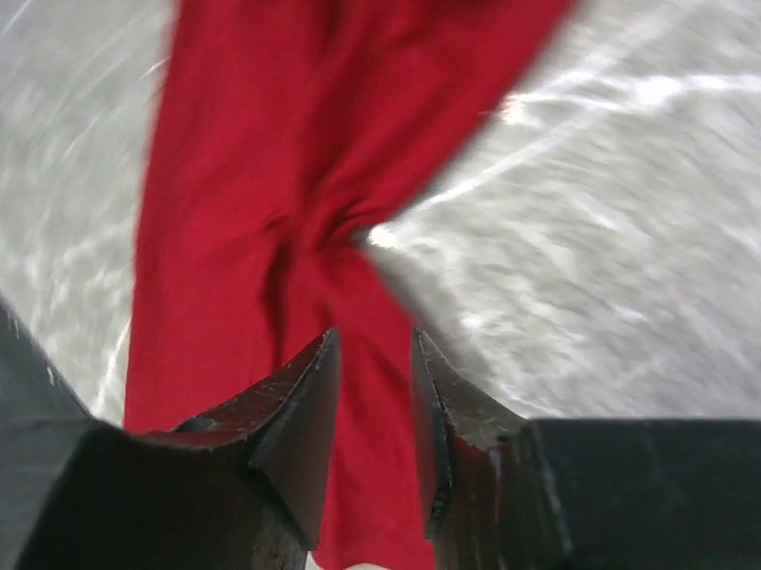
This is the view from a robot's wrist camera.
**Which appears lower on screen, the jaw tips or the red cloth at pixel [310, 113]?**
In the picture, the jaw tips appear lower than the red cloth at pixel [310, 113].

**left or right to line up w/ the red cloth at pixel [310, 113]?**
I'm going with left.

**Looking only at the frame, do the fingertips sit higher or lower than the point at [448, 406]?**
The fingertips are higher in the frame.

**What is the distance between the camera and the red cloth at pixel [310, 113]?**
23.8 cm.

